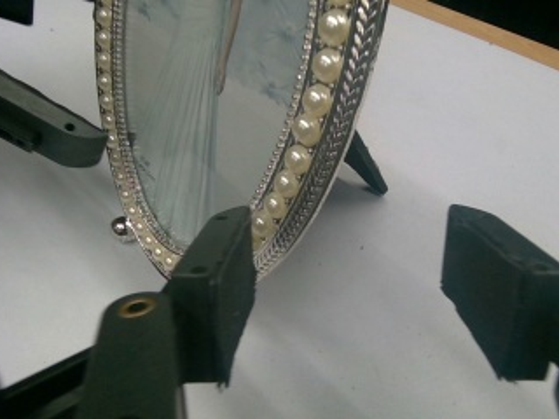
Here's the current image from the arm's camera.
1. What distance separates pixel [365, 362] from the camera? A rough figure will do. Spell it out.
One hundred forty-five millimetres.
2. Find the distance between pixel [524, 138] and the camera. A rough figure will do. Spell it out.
Two hundred forty-one millimetres.
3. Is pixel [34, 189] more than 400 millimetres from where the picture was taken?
No.
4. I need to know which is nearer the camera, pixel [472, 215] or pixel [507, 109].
Pixel [472, 215].
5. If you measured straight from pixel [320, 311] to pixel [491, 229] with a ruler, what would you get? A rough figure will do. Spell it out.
Ninety-three millimetres.
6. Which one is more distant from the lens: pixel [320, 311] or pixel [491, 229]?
Pixel [320, 311].
